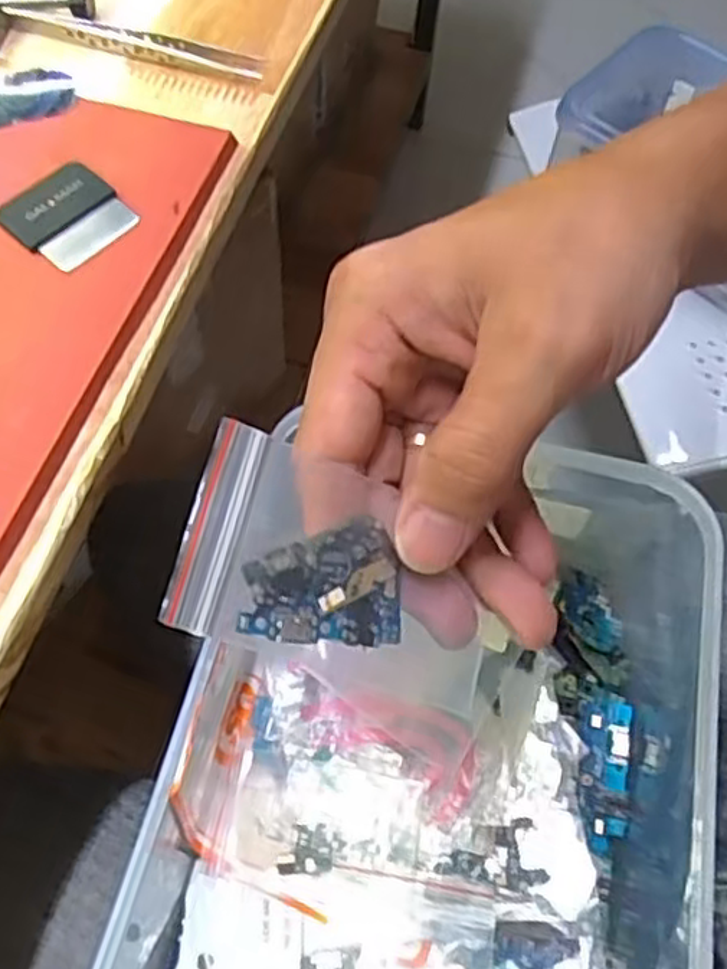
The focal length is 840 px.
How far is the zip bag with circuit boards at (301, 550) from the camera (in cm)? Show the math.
Edge pixels: (182, 534), (480, 625)
Actual size parallel to the image plane ≈ 7.7 cm
Size in the image = √((480 - 182)² + (625 - 534)²) = 312 px
Depth = focal length × actual size / size in the image = 840 × 7.7 / 312 = 20.7 cm
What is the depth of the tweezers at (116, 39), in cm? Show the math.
Edge pixels: (5, 13), (263, 72)
Actual size parallel to the image plane ≈ 11.4 cm
Size in the image = √((263 - 5)² + (72 - 13)²) = 265 px
Depth = focal length × actual size / size in the image = 840 × 11.4 / 265 = 36.1 cm
